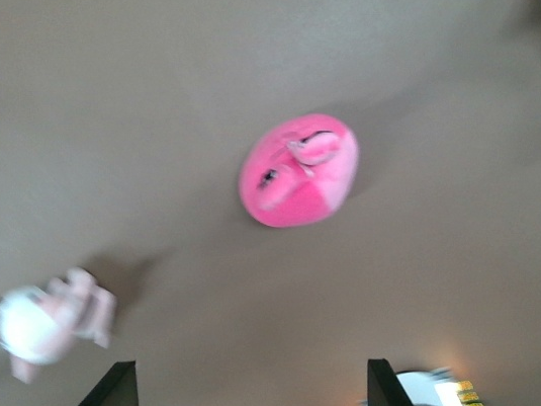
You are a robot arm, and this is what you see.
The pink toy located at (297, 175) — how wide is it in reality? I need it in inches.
7.7 in
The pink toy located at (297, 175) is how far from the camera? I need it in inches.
22.7 in
